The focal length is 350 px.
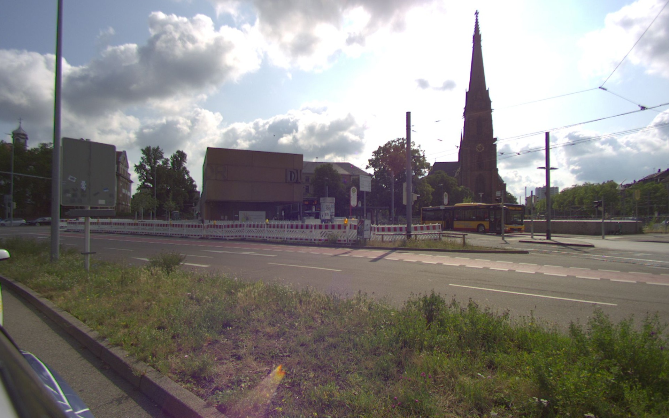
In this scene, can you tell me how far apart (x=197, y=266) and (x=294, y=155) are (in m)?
24.3

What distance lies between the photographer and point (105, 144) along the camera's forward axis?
906 centimetres

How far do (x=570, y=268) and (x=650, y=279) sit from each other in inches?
75.4

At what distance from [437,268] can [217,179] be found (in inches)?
1004

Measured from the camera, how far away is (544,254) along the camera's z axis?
15212 millimetres

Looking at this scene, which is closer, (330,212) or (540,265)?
(540,265)

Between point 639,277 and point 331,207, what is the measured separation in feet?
60.4

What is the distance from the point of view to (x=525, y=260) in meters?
12.3

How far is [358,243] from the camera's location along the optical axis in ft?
55.8

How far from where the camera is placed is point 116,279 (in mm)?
7383

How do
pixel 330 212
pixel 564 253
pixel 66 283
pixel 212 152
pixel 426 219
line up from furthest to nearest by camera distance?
pixel 426 219
pixel 212 152
pixel 330 212
pixel 564 253
pixel 66 283

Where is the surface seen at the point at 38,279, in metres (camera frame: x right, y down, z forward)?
(-5.93, 1.42, 7.08)

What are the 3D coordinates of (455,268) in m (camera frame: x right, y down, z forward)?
(3.74, 1.75, 10.27)

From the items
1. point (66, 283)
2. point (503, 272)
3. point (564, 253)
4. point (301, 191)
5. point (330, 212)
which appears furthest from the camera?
point (301, 191)

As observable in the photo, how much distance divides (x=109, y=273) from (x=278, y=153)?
26.4 meters

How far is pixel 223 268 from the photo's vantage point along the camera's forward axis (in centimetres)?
1079

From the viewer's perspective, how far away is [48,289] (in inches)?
255

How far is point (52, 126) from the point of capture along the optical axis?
32.5ft

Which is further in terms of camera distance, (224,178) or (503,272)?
(224,178)

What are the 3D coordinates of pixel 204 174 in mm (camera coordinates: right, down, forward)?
(-12572, -3300, 35059)

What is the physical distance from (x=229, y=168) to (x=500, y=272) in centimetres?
2698

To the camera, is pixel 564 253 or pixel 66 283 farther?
pixel 564 253

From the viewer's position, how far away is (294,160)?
113ft
